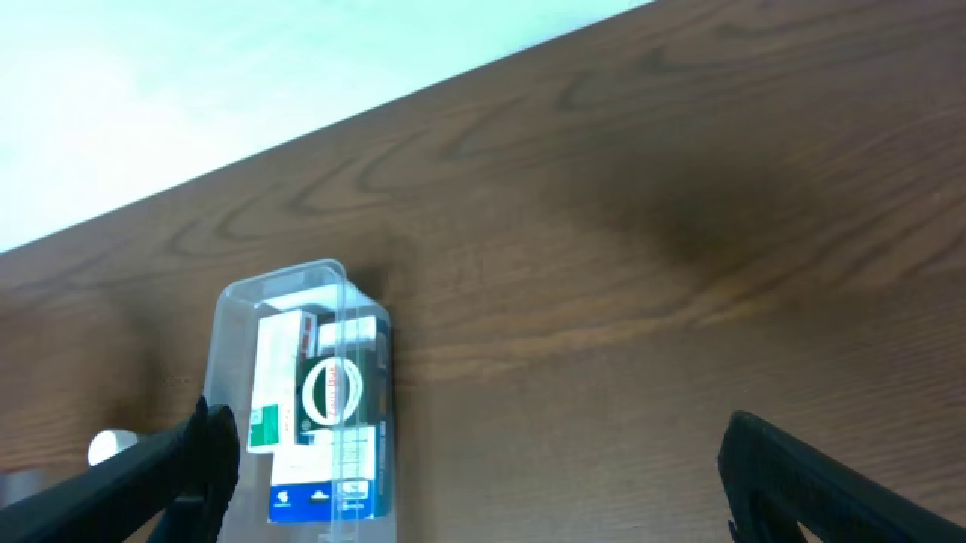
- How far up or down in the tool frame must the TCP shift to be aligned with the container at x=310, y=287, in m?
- Down 0.122 m
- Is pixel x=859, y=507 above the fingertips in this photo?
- No
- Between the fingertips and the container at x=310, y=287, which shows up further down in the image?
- The fingertips
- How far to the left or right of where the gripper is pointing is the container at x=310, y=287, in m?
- Left 0.151 m
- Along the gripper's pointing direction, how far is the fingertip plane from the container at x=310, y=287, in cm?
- 31.3 cm
